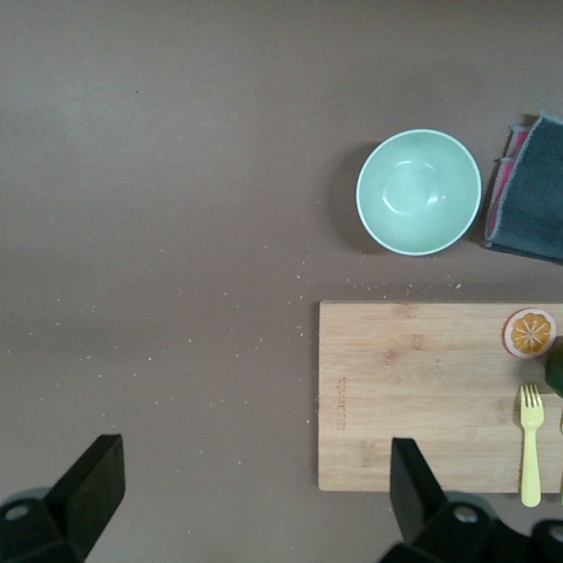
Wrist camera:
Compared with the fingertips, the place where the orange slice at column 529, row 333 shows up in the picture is higher.
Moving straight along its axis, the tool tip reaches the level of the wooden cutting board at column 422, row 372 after 34.0cm.
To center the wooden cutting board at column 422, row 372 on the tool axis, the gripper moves 16.2cm right and 8.1cm down.
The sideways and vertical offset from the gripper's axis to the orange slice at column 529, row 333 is 27.6cm right and 3.4cm down.
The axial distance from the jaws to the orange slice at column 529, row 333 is 32.9cm.
